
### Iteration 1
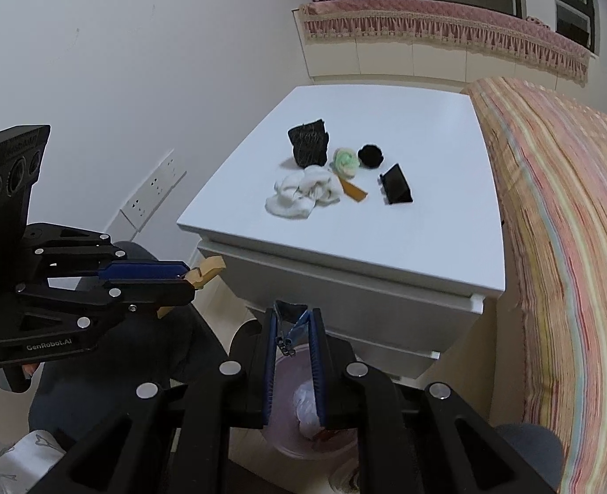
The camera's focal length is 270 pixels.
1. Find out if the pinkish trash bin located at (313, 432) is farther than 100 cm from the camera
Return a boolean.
False
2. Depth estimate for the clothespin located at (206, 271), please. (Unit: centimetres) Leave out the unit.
16.0
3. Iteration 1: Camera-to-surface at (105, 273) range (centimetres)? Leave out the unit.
13.5
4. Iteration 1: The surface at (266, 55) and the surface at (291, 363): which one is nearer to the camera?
surface at (291, 363)

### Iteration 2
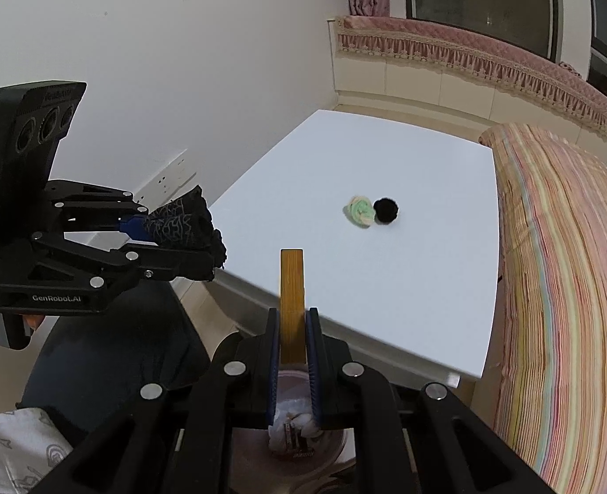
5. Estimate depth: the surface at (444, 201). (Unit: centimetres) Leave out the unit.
30.0
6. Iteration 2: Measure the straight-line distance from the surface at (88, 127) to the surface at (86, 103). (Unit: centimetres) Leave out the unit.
5.6
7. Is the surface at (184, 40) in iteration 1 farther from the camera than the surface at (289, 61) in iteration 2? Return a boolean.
False
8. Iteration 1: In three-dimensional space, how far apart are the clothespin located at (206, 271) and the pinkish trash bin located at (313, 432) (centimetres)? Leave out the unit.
52.8
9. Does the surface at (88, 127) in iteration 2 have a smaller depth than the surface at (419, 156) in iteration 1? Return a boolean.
False
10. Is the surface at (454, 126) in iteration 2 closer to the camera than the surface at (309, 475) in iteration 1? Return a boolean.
False
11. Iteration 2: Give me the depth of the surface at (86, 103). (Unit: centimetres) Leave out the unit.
38.1
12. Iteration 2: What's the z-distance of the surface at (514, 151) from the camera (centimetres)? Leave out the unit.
56.6
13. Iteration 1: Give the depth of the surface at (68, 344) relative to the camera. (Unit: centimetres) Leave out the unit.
8.3
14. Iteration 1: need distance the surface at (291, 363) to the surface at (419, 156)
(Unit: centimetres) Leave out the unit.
41.4
